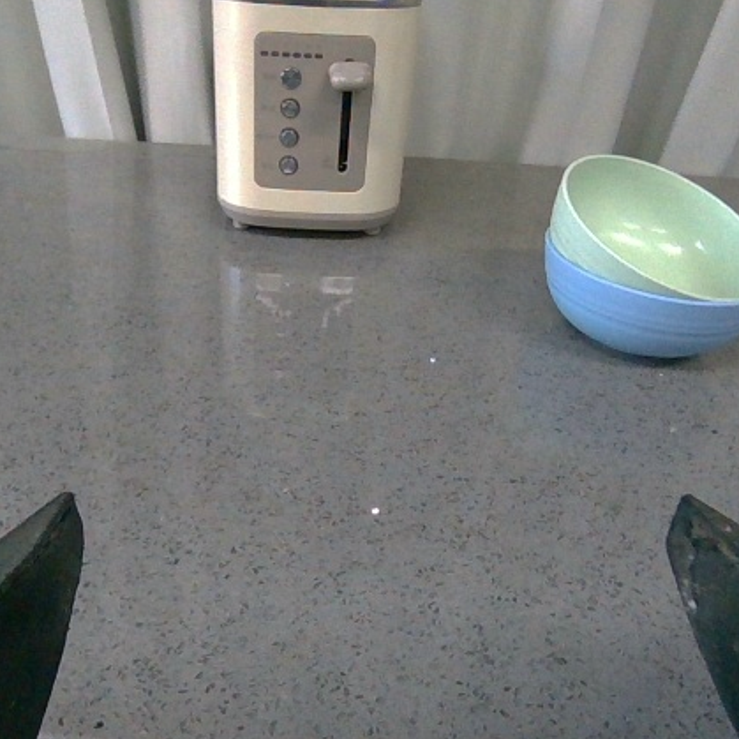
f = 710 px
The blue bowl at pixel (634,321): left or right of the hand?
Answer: right
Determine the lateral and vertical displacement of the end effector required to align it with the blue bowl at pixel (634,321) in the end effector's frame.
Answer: 17.6 cm right / 10.2 cm down.
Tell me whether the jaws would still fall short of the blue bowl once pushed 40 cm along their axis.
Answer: No.
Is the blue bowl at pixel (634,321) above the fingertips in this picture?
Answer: Yes.
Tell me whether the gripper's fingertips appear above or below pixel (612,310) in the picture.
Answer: Below.
